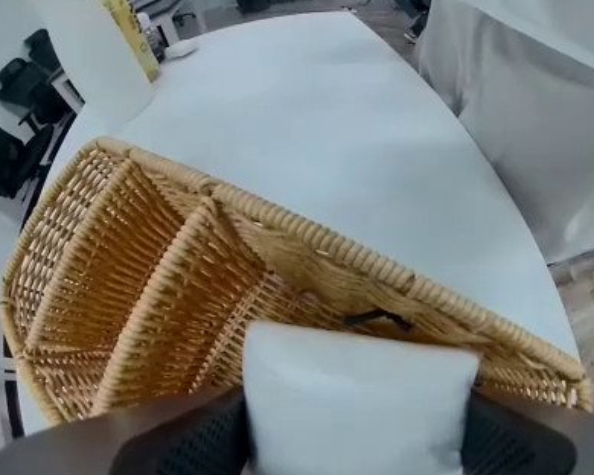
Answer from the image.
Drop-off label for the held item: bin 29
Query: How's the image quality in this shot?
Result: It's well lit but a bit soft, with wide-angle distortion.
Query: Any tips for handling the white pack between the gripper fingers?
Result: Grip gently so it doesn't get crushed.
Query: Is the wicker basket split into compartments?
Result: Yes, it has dividers.
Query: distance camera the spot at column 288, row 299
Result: 15.3 cm
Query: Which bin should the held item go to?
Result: Bin 29
